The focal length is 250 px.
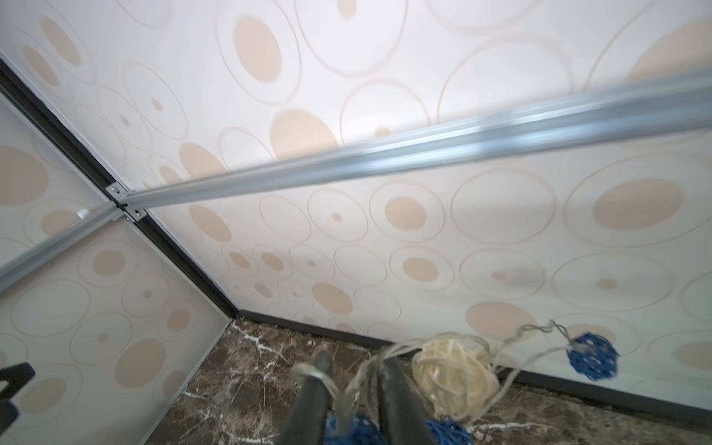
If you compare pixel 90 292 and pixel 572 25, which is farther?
pixel 90 292

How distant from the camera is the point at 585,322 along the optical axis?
0.35m

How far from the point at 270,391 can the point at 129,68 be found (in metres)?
0.61

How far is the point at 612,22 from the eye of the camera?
16.9cm

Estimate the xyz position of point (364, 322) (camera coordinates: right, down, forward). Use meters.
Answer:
(0.023, 0.220, 0.583)

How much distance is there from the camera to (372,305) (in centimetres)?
52.9

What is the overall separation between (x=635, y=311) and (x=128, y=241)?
0.96m

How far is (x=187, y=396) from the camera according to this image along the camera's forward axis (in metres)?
0.62

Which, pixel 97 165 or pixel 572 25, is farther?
pixel 97 165

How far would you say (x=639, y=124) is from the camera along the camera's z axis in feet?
0.56

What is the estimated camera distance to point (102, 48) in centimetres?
34.7

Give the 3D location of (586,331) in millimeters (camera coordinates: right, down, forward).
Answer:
(332, 147, 355)

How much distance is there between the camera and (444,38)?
20.7 centimetres

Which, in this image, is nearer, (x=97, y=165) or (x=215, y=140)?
(x=215, y=140)

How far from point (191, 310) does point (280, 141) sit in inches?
25.74

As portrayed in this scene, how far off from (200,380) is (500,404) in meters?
0.69

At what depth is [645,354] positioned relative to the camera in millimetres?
339
